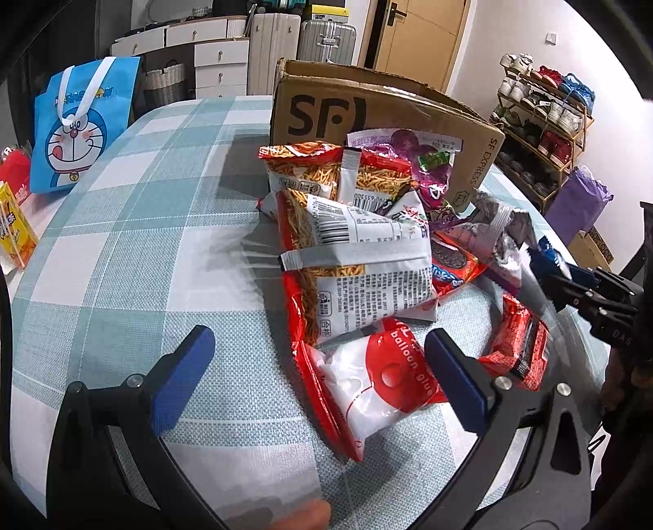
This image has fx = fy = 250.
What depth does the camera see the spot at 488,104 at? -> 210.3 cm, roughly.
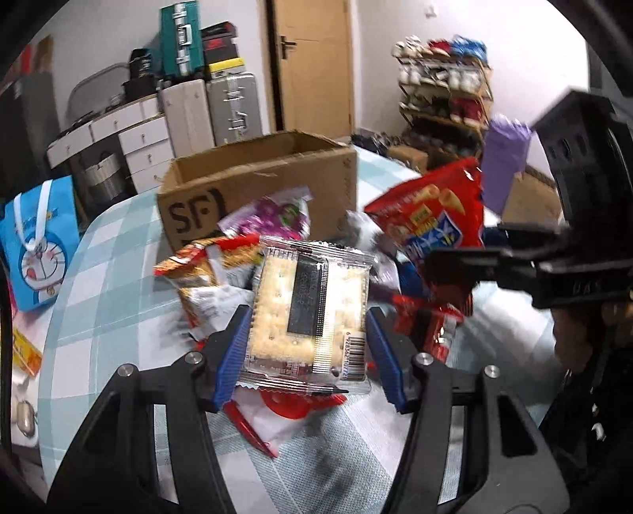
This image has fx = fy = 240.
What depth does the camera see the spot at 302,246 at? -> 13.9 cm, roughly.
